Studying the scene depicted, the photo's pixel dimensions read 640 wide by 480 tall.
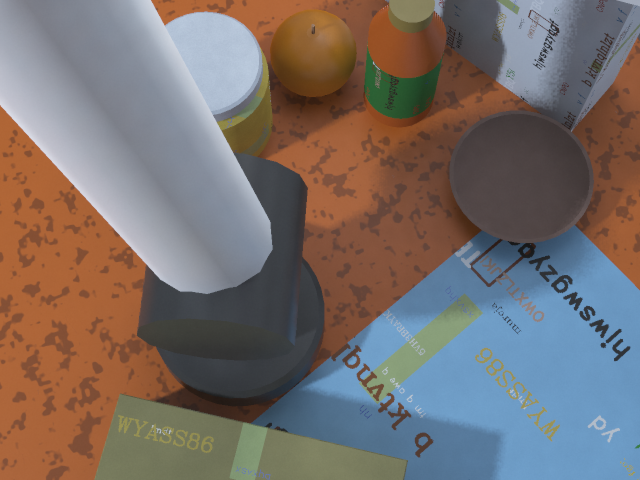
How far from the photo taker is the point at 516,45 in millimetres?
788

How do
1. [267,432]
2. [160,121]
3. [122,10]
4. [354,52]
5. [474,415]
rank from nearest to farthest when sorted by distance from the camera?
[122,10] → [160,121] → [267,432] → [474,415] → [354,52]

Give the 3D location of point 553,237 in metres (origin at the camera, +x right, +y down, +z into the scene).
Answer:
(0.166, -0.002, 0.780)

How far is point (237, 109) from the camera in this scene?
0.738 meters

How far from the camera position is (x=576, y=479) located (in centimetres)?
74.4

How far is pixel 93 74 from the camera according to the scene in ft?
1.254

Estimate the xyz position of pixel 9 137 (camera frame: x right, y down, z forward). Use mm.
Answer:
(-235, -78, 831)

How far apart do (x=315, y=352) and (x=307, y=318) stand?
0.080ft

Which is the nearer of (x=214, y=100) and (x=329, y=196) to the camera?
(x=214, y=100)

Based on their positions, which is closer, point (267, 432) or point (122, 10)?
point (122, 10)

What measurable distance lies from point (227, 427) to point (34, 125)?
0.336 meters

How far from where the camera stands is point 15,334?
2.556 feet

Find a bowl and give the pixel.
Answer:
(521, 176)

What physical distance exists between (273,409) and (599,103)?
1.120ft

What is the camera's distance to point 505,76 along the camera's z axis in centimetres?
83.2

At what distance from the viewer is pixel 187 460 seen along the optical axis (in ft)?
2.271

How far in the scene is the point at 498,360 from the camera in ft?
2.534

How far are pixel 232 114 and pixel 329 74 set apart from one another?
95 millimetres
